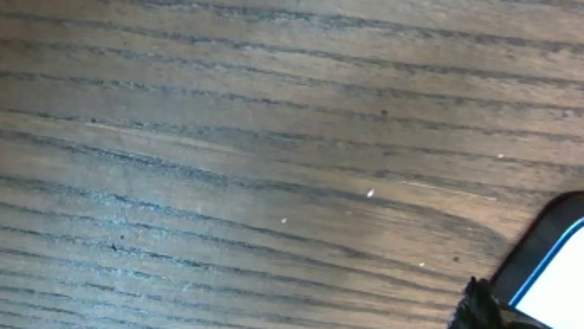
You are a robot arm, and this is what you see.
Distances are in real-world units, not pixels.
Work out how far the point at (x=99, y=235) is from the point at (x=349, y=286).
about 2.3 in
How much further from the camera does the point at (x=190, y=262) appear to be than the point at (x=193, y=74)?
about 0.8 in
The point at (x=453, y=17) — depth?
about 4.2 in
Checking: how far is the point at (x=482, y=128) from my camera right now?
about 4.7 in
